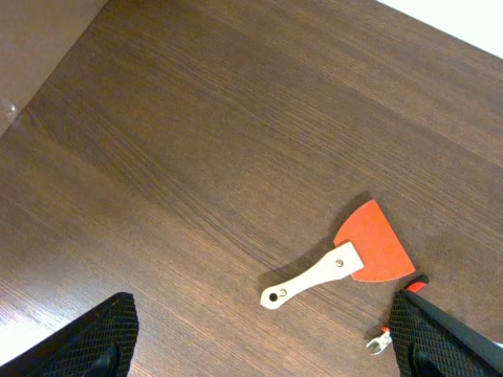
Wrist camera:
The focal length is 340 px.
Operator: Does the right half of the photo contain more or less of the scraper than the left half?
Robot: more
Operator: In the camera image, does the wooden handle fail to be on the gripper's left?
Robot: yes
